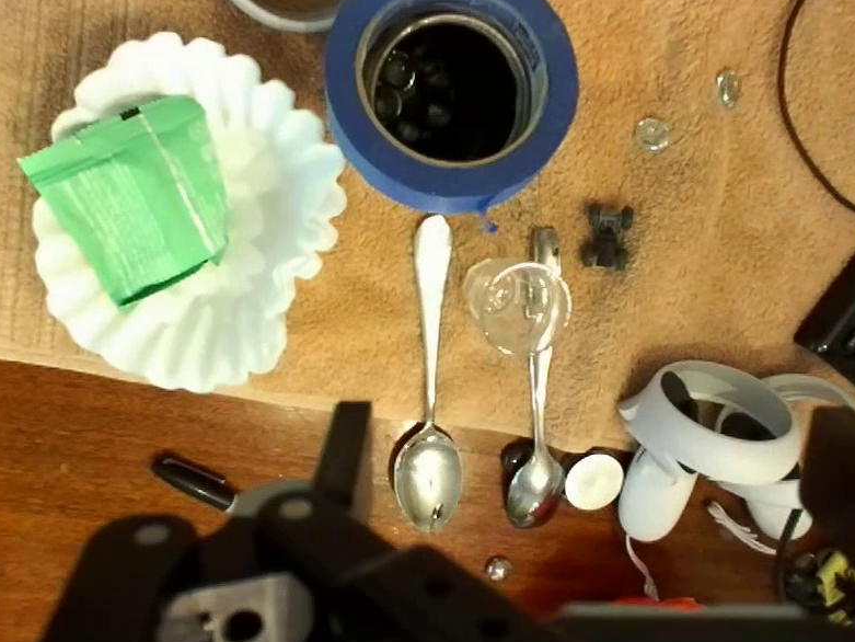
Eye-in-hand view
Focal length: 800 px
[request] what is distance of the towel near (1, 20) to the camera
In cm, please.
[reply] 37.7 cm
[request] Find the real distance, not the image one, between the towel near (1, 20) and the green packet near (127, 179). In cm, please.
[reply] 9.7 cm
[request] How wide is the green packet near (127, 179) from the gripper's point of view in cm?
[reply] 7.6 cm
